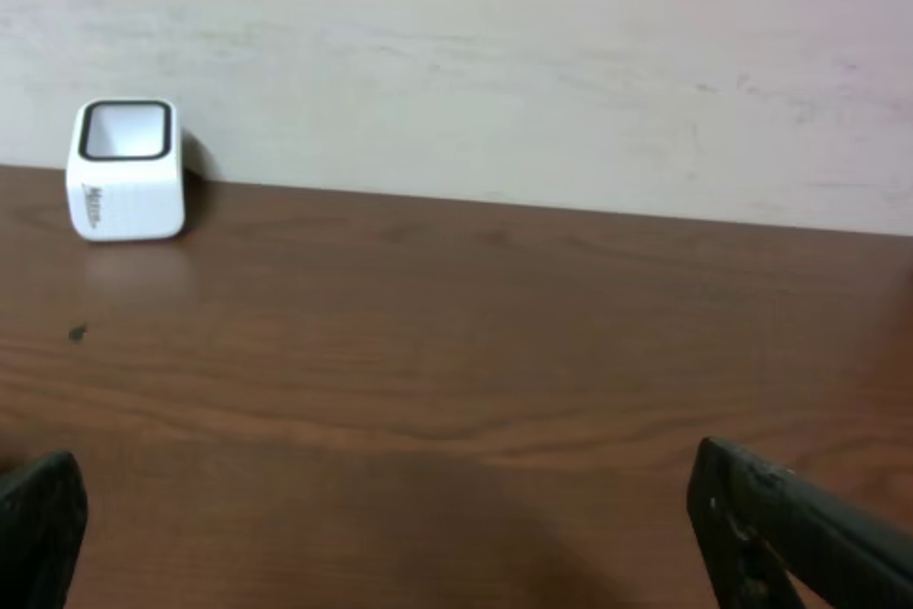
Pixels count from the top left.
Lining my fingers up with the white scanner at (125, 168) takes a sideways move of 0.196 m to the left.
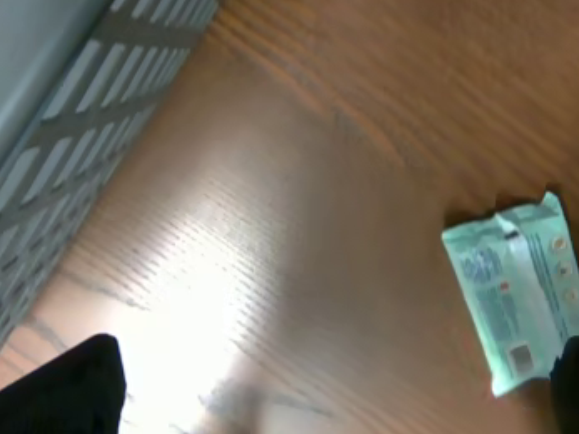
Lining my fingers up with the bag at (516, 289) takes a sideways move of 0.125 m to the right.
